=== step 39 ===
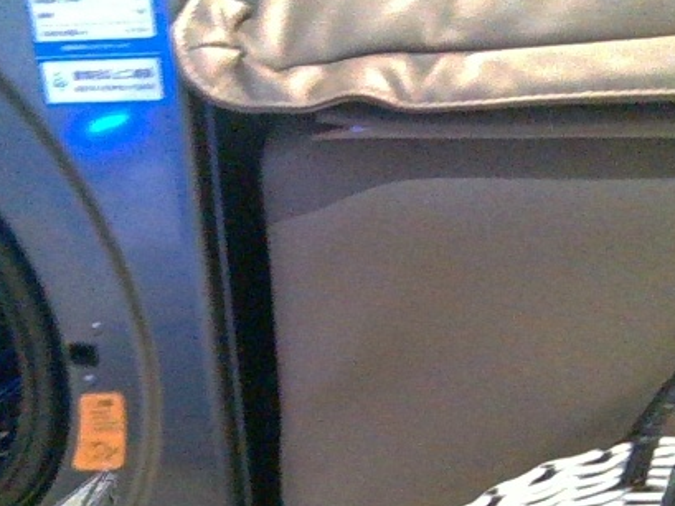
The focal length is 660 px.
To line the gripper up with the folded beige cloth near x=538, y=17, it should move 0.09 m right and 0.05 m up.
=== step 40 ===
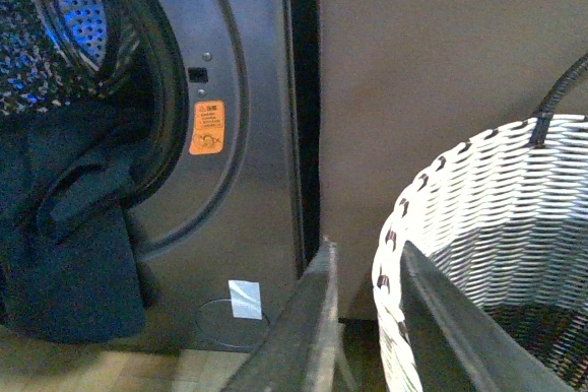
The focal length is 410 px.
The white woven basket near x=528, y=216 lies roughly 0.40 m from the fingertips.
